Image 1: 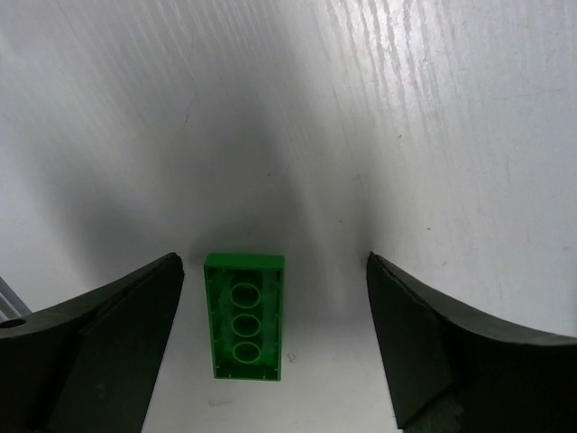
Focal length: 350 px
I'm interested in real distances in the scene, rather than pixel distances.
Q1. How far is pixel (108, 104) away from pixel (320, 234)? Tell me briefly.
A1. Around 9.3 centimeters.

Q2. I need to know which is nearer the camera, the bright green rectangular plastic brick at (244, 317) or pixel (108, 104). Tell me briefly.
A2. The nearer one is pixel (108, 104).

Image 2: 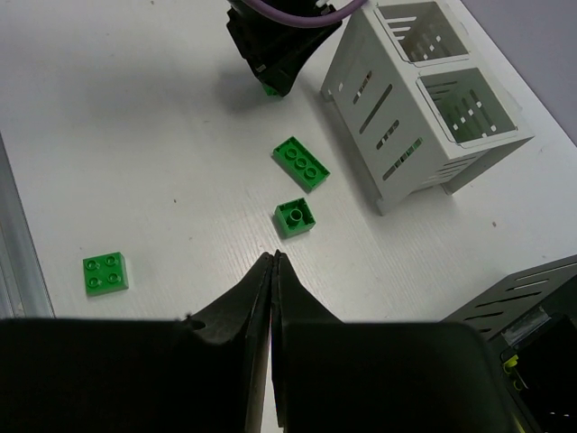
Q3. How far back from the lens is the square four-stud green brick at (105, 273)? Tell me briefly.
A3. I'd say 31.6 centimeters.

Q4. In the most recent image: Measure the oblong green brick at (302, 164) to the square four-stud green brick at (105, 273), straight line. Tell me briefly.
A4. I get 23.4 centimeters.

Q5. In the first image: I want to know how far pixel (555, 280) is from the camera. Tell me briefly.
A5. The depth is 15.4 centimeters.

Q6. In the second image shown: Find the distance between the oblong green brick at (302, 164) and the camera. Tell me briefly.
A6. The oblong green brick at (302, 164) sits about 41.1 centimeters away.

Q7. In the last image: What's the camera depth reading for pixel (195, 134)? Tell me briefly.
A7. About 40.5 centimeters from the camera.

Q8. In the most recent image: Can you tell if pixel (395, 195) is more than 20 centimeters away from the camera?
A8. yep

